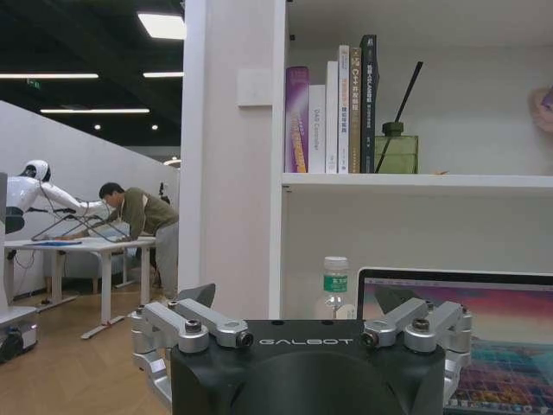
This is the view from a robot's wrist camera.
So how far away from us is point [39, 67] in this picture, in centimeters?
It's about 607.9 cm away.
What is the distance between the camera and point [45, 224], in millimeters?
Point [45, 224] sits about 3747 mm away.
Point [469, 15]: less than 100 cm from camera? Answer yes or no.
yes
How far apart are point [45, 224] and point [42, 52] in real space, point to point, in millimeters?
Around 4116 mm, point to point.
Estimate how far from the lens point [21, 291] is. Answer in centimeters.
I'd say 380.7 cm.
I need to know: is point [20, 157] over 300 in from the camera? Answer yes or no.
no
